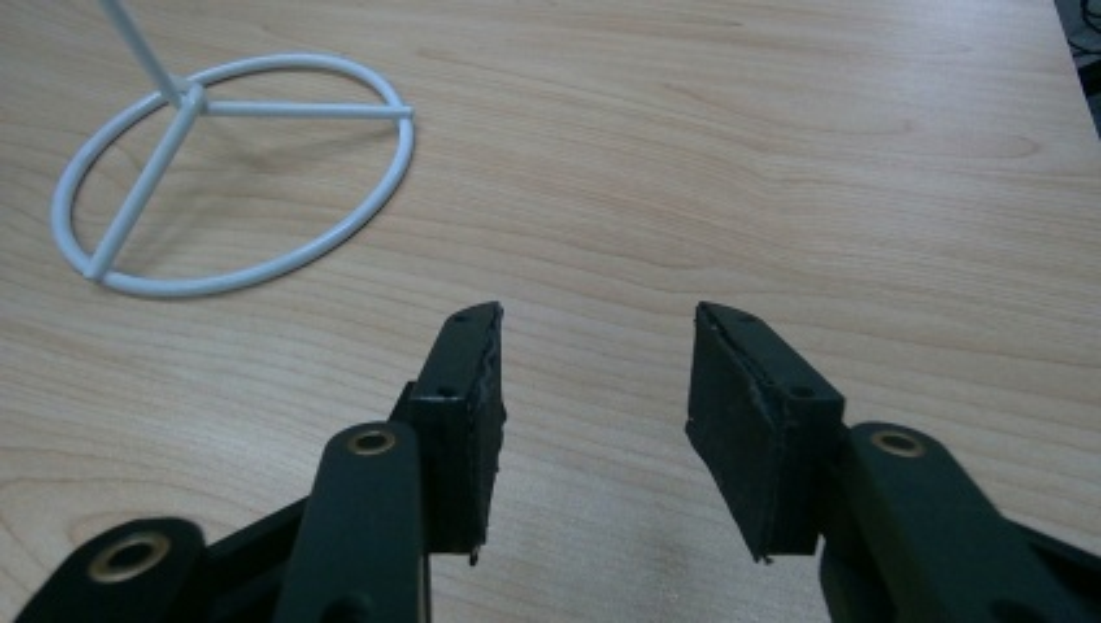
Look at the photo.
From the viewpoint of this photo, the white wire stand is twenty centimetres away.
